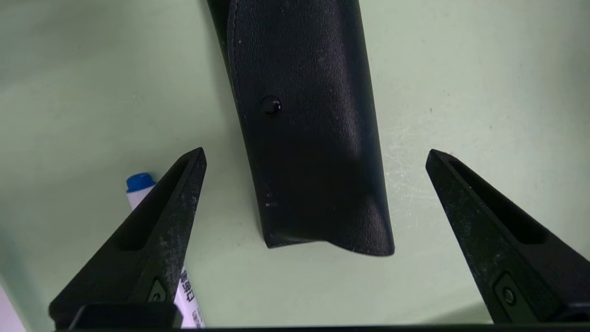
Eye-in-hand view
The surface at (21, 53) and the surface at (113, 120) sit about 6 cm from each other.
Of the surface at (349, 265) and the surface at (122, 83), the camera is farther from the surface at (349, 265).
Looking through the camera, the surface at (113, 120) is about 17 cm away.
Looking through the camera, the surface at (274, 187) is about 15 cm away.
From where the picture was taken, the surface at (21, 53) is about 16 cm away.
Of the two, the surface at (346, 68) and the surface at (219, 174), the one nearest the camera is the surface at (346, 68).
The surface at (122, 83) lies at a distance from the surface at (274, 187) of about 10 cm.
A straight line from the surface at (346, 68) to the surface at (349, 265) would be 12 cm long.
